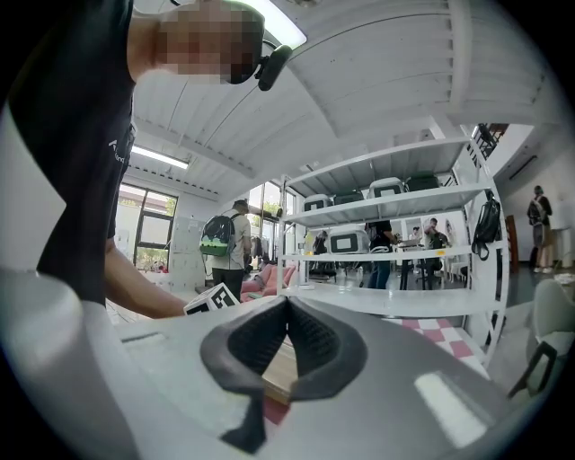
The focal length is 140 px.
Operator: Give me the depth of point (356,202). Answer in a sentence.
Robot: The camera depth at point (356,202) is 1.08 meters.
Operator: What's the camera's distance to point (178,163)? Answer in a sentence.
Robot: In this image, the depth of point (178,163) is roughly 2.08 meters.
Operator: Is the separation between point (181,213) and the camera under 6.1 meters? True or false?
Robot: True.
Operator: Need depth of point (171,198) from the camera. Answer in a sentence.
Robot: In this image, the depth of point (171,198) is roughly 3.45 meters.
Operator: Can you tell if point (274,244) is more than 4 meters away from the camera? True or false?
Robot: True.
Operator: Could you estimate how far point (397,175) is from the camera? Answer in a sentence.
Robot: The camera is separated from point (397,175) by 1.27 meters.
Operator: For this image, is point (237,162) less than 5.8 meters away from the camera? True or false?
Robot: True.
